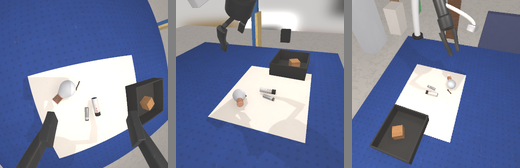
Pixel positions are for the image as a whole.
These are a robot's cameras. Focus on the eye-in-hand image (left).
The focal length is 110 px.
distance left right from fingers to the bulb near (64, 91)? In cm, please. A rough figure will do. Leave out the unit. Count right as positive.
-8

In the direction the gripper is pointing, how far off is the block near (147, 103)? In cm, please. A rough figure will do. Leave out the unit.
23

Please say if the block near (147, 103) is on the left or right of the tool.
right

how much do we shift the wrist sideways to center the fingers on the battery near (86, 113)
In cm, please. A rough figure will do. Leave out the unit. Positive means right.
-2

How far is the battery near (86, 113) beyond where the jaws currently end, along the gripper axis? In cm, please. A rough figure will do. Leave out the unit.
16

